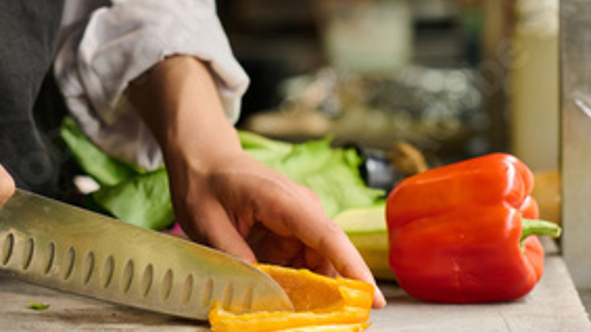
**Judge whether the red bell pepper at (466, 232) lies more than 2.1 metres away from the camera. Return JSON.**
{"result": false}

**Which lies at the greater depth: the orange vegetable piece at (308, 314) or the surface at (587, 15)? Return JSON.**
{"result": "surface at (587, 15)"}

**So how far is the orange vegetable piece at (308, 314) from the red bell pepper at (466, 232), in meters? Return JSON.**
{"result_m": 0.148}

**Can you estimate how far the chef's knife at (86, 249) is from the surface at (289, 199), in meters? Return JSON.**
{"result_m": 0.118}

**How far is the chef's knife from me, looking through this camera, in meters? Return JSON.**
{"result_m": 0.993}

